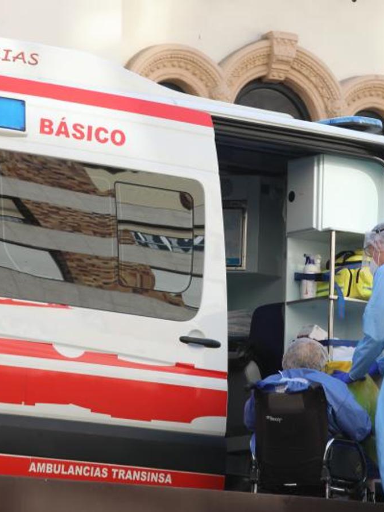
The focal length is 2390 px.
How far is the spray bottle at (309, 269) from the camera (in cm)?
1361.3
